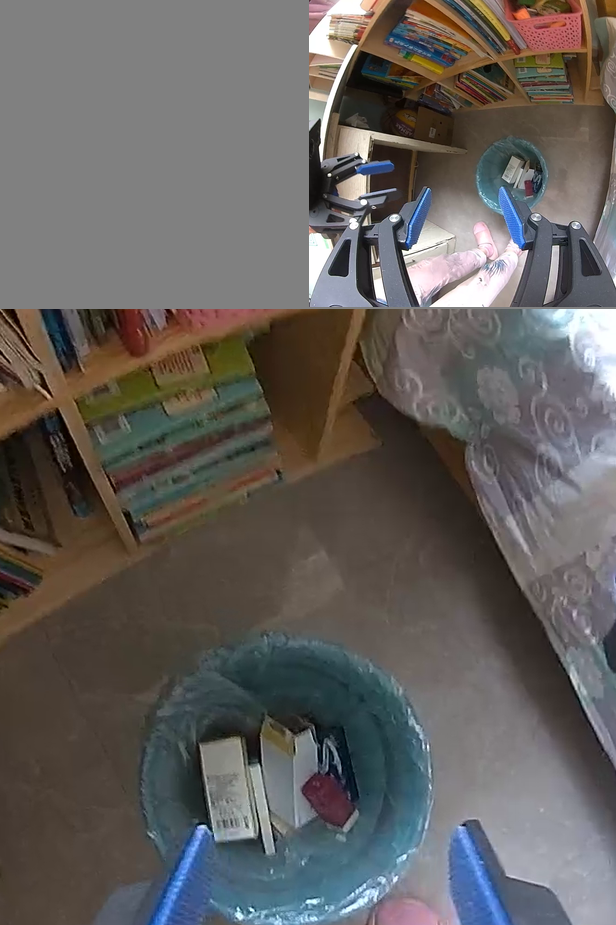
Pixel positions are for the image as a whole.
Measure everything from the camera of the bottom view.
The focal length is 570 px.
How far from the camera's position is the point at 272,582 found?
0.765 metres

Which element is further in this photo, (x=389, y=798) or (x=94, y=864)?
(x=94, y=864)

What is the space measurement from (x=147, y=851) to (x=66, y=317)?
0.592 metres

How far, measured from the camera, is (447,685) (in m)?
0.751

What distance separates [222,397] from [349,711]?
14.13 inches

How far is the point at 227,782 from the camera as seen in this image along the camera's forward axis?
1.900 feet

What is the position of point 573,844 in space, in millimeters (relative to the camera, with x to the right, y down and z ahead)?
(382, 314, 706)

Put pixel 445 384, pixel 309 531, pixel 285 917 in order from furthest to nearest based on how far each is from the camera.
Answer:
pixel 309 531, pixel 445 384, pixel 285 917

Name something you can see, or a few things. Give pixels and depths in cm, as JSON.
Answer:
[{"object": "small red box", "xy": [326, 794], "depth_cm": 58.1}, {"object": "teal bin", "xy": [408, 728], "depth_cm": 46.4}]

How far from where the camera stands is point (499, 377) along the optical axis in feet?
1.715

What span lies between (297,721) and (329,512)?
323 mm

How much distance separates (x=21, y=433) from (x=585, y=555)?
74.2 cm

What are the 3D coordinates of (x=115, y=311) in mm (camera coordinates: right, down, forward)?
(-143, -235, 370)

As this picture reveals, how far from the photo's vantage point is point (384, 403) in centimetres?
86.9

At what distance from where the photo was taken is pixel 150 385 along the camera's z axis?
0.552 m

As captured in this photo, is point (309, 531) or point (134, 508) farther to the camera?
point (309, 531)

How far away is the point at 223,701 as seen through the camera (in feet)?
1.692

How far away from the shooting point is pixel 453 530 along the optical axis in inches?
32.29
